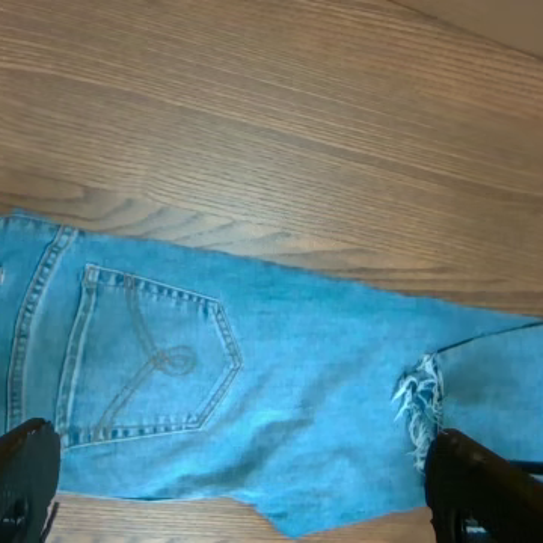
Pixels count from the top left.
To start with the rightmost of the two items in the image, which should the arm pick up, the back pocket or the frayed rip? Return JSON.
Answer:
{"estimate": "the frayed rip"}
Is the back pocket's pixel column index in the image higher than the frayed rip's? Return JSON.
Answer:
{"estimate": "no"}
